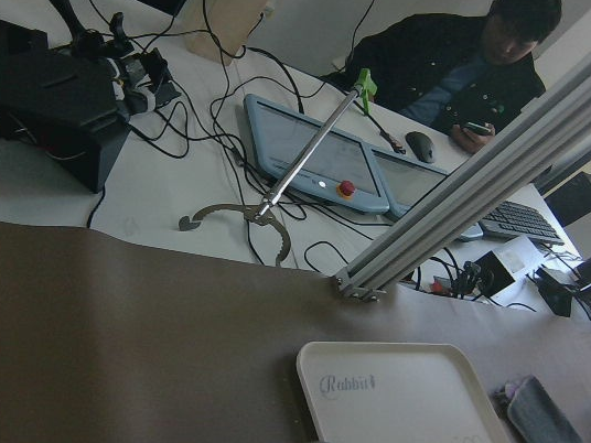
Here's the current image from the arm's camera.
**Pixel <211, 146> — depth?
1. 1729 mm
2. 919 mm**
2

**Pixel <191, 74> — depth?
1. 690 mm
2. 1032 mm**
2

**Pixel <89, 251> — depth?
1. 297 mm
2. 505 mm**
2

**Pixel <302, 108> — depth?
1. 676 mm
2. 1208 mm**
2

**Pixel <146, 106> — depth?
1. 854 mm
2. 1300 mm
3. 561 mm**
1

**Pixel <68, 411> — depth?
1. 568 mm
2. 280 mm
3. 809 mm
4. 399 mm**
4

